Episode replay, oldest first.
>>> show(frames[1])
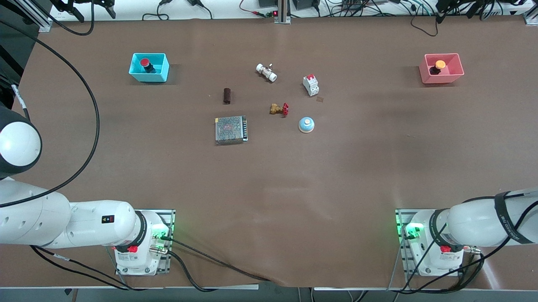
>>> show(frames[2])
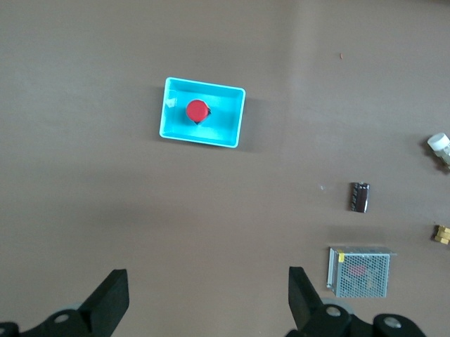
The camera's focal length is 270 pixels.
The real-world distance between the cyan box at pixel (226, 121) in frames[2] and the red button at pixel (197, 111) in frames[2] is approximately 94mm.
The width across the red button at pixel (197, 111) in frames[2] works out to 39mm.
